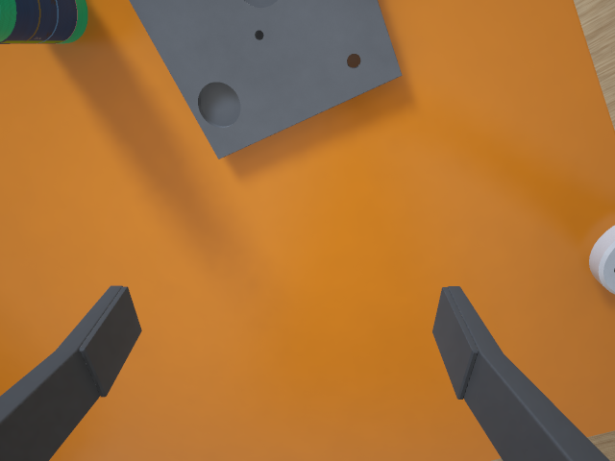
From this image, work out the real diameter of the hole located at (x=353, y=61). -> 1.2 cm
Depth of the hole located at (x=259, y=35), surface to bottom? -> 0.7 cm
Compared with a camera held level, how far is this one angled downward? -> 62°
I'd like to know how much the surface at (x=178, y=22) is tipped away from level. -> 0°
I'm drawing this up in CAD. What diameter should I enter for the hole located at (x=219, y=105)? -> 4.1 cm
